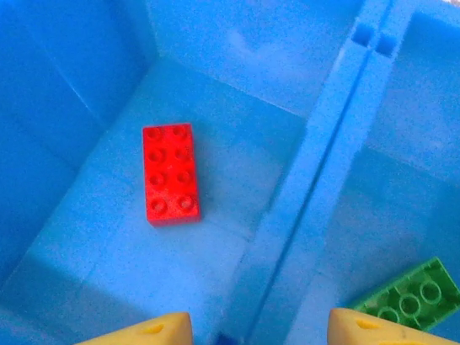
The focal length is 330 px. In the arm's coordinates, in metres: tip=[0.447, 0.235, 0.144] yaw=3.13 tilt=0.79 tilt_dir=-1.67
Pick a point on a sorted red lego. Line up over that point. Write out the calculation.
Sorted red lego: at (168, 146)
Spot straight below the gripper: (258, 326)
Error right in the picture: about -0.050 m
Error up in the picture: about 0.107 m
Picture right, in the arm's axes = (cos(yaw), sin(yaw)) = (cos(3.13), sin(3.13)) = (-1.000, 0.012)
Picture up, in the arm's axes = (-sin(yaw), cos(yaw)) = (-0.012, -1.000)
Move = error right * picture right + error up * picture up = -0.050 * (-1.000, 0.012) + 0.107 * (-0.012, -1.000) = (0.049, -0.108) m
New position = tip + move = (0.447, 0.235) + (0.049, -0.108) = (0.496, 0.127) m
Distance to move = sqrt(0.049^2 + (-0.108)^2) = 0.119 m
Lined up before the move (within 0.02 m)? 0.119 >= 0.02, so no
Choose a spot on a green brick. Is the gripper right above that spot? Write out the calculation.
Green brick: at (421, 298)
Spot straight below the gripper: (258, 326)
Error right in the picture: about 0.105 m
Error up in the picture: about 0.012 m
Picture right, in the arm's axes = (cos(yaw), sin(yaw)) = (cos(3.13), sin(3.13)) = (-1.000, 0.012)
Picture up, in the arm's axes = (-sin(yaw), cos(yaw)) = (-0.012, -1.000)
Move = error right * picture right + error up * picture up = 0.105 * (-1.000, 0.012) + 0.012 * (-0.012, -1.000) = (-0.105, -0.011) m
New position = tip + move = (0.447, 0.235) + (-0.105, -0.011) = (0.342, 0.224) m
Distance to move = sqrt((-0.105)^2 + (-0.011)^2) = 0.106 m
Lined up (within 0.02 m)? 0.106 >= 0.02, so no
